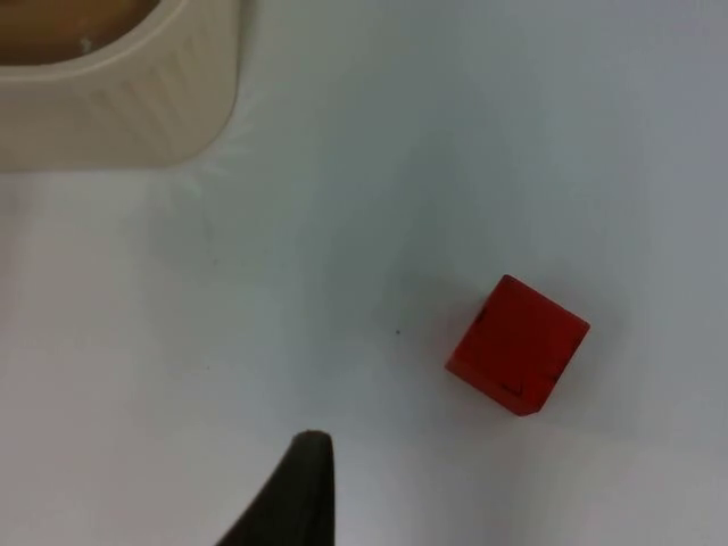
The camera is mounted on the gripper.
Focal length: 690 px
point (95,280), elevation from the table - 0 millimetres
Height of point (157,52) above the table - 121 millimetres
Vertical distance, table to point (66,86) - 123 millimetres
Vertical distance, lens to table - 391 millimetres
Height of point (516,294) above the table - 55 millimetres
